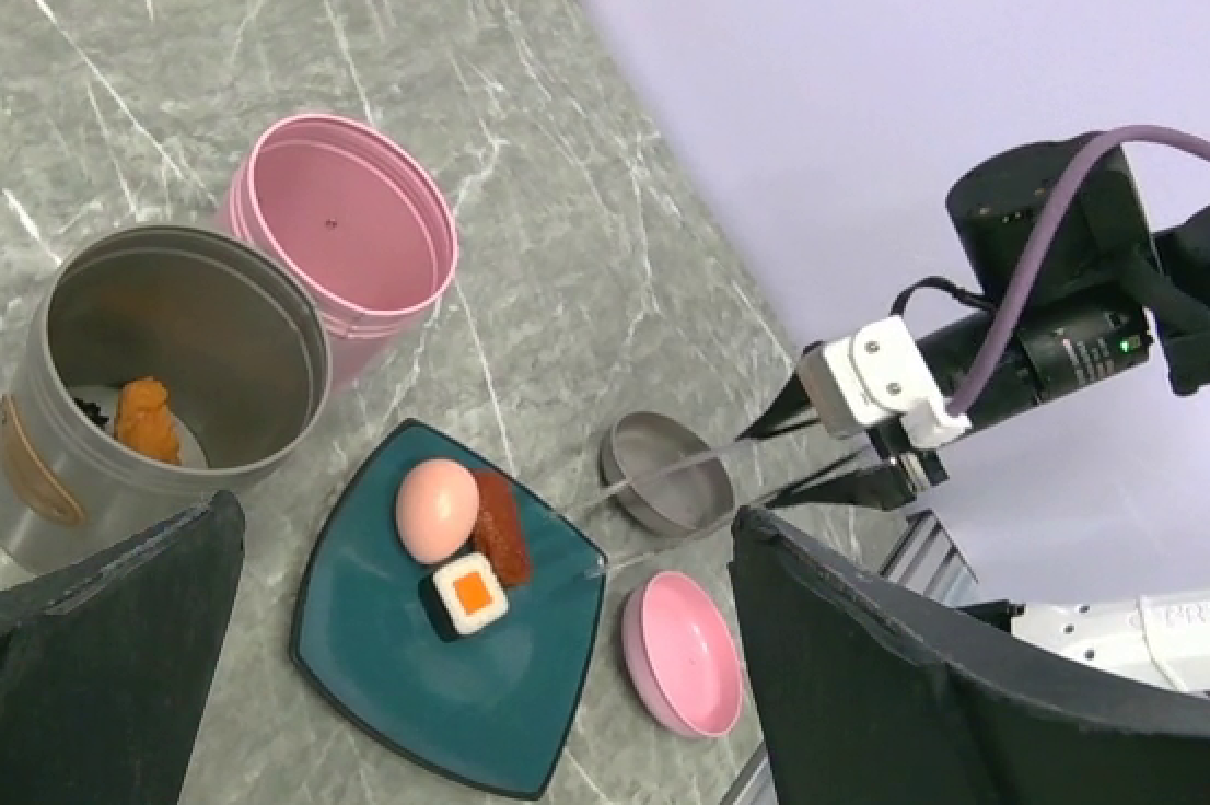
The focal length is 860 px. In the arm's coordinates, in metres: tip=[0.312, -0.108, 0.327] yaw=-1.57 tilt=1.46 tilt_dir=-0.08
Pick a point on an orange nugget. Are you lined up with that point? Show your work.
Orange nugget: pixel (143, 427)
Going straight down, the gripper lands at: (99, 769)
Gap right in the picture ≈ -0.027 m (measured in the arm's xy plane; from this camera angle, the point appears right of the landing spot)
Gap up in the picture ≈ 0.140 m
Picture right, in the arm's axes = (cos(yaw), sin(yaw)) = (cos(-1.57), sin(-1.57)) = (0.001, -1.000)
Picture up, in the arm's axes = (-sin(yaw), cos(yaw)) = (1.000, 0.001)
Move = gap right × picture right + gap up × picture up = -0.027 × (0.001, -1.000) + 0.140 × (1.000, 0.001) = (0.140, 0.027) m
Target = tip + move = (0.312, -0.108) + (0.140, 0.027) = (0.452, -0.081) m
Length of the move = √(0.140² + 0.027²) = 0.143 m
Lined up (within 0.02 m)? 0.143 ≥ 0.02, so no
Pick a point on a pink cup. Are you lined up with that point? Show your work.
Pink cup: pixel (329, 197)
Going straight down, the gripper lands at: (99, 769)
Gap right in the picture ≈ 0.024 m
Gap up in the picture ≈ 0.272 m
Picture right, in the arm's axes = (cos(yaw), sin(yaw)) = (cos(-1.57), sin(-1.57)) = (0.001, -1.000)
Picture up, in the arm's axes = (-sin(yaw), cos(yaw)) = (1.000, 0.001)
Move = gap right × picture right + gap up × picture up = 0.024 × (0.001, -1.000) + 0.272 × (1.000, 0.001) = (0.272, -0.024) m
Target = tip + move = (0.312, -0.108) + (0.272, -0.024) = (0.584, -0.132) m
Length of the move = √(0.272² + (-0.024)²) = 0.273 m
Lined up (within 0.02 m)? 0.273 ≥ 0.02, so no
